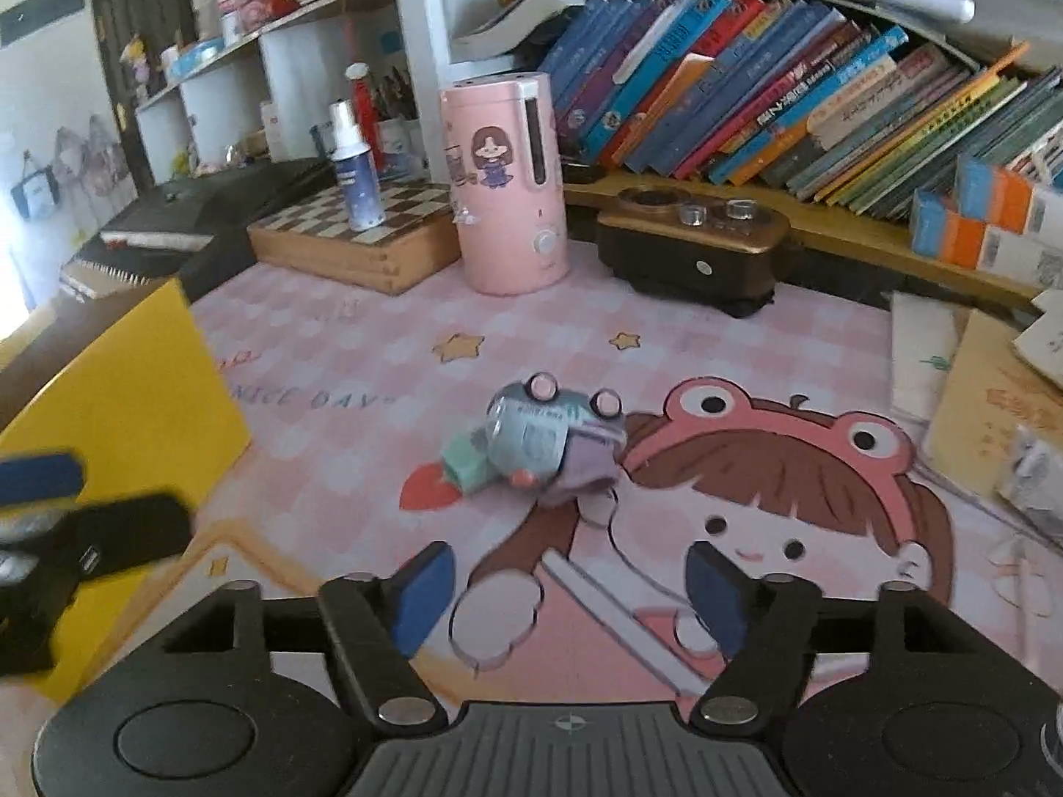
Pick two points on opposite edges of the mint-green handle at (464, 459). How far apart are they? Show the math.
Real size ≈ 2.9 cm
Edges: (455, 436), (478, 490)
Size in pixels = sqrt((478 - 455)^2 + (490 - 436)^2) = 59 px
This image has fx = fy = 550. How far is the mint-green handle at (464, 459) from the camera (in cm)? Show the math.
Distance from the camera = focal length * real size / size in pixels = 550 * 2.9 / 59 = 27.0 cm
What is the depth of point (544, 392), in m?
0.230
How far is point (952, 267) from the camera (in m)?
0.334
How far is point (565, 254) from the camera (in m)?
0.421
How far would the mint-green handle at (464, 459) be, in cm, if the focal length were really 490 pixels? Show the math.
Distance from the camera = focal length * real size / size in pixels = 490 * 2.9 / 59 = 24.1 cm
